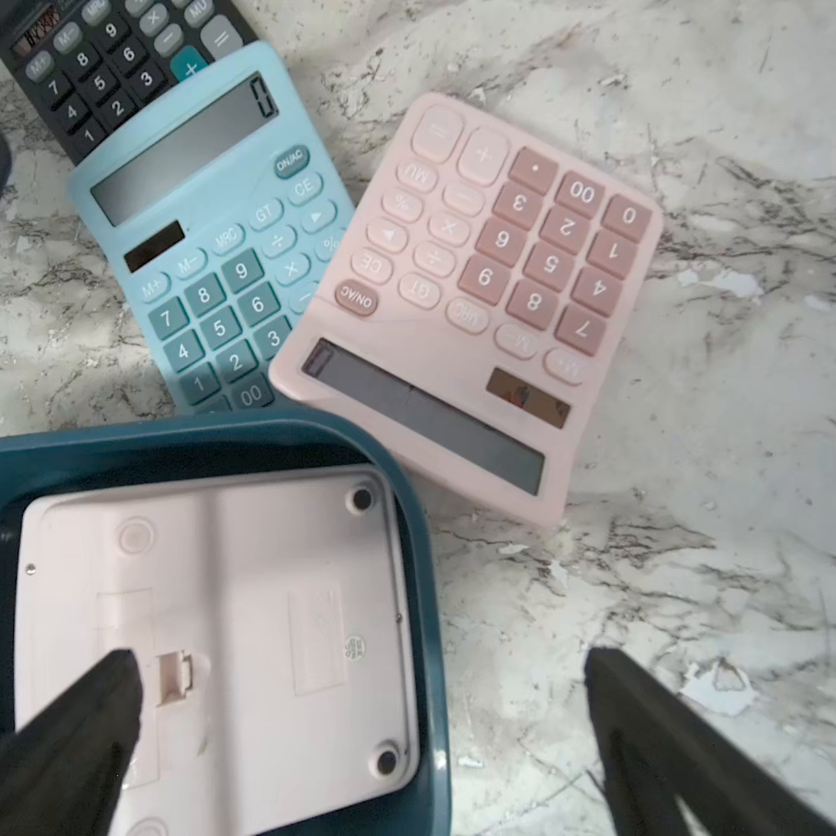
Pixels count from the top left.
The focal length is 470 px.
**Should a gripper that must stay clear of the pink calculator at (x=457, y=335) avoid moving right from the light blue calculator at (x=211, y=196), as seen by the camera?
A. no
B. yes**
B. yes

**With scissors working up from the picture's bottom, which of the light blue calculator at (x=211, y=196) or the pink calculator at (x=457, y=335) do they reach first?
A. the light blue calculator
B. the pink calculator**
B. the pink calculator

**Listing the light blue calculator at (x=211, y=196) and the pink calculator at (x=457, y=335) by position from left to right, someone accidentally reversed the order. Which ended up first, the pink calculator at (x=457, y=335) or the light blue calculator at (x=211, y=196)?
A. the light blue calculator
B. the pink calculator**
B. the pink calculator

